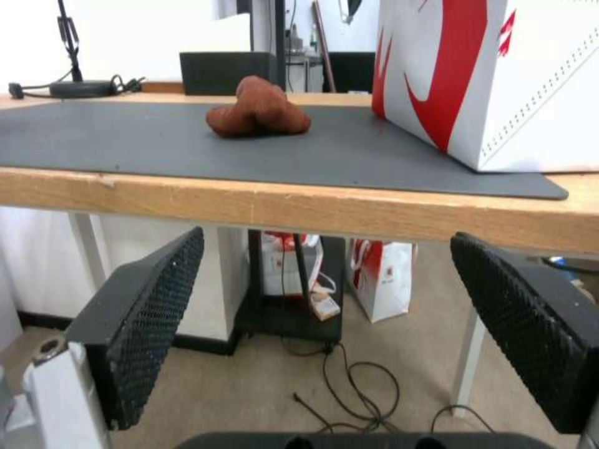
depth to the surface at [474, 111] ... 0.28 metres.
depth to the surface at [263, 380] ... 1.10 metres.
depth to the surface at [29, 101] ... 0.70 metres.
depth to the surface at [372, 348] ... 1.21 metres.
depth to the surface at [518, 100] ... 0.26 metres.
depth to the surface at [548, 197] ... 0.24 metres.
